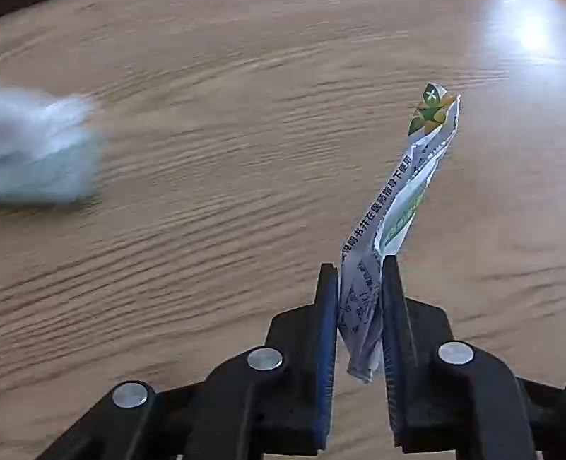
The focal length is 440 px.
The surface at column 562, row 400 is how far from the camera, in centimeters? 6.3 cm
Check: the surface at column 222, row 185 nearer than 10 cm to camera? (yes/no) no
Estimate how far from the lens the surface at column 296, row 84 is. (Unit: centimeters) 30.9 cm
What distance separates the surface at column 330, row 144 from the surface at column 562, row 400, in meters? 0.240 m
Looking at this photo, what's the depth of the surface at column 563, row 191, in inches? 10.9 in
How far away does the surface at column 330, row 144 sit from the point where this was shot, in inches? 11.2 in
